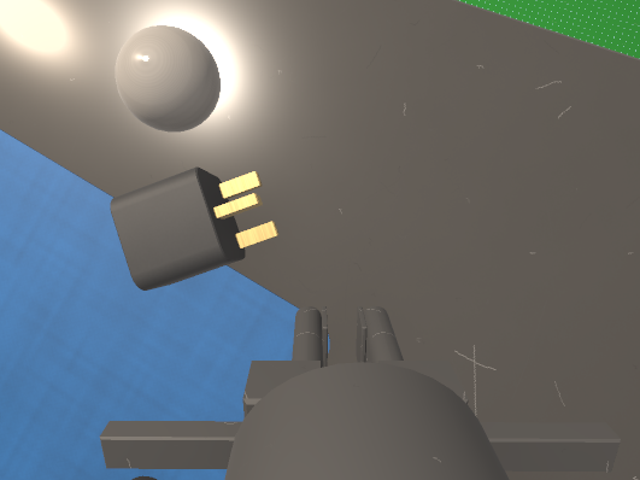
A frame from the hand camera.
### Give me the range from the camera to the plug seen at 186,226. [centimeters]
That's 14.2 centimetres.

### I want to know how far the plug seen at 186,226 is from point 447,355. [centimeters]
My estimate is 11.7 centimetres.

### What is the distance between the camera and point 463,142? [centimeters]
Somewhere near 17.2 centimetres.

### How much greater is the camera distance to point 544,89 than to point 165,85? [centimeters]
Point 544,89 is farther by 2.9 centimetres.

### Which sits in front relative to the camera, the ball seen at 168,78 or point 517,360?
the ball seen at 168,78

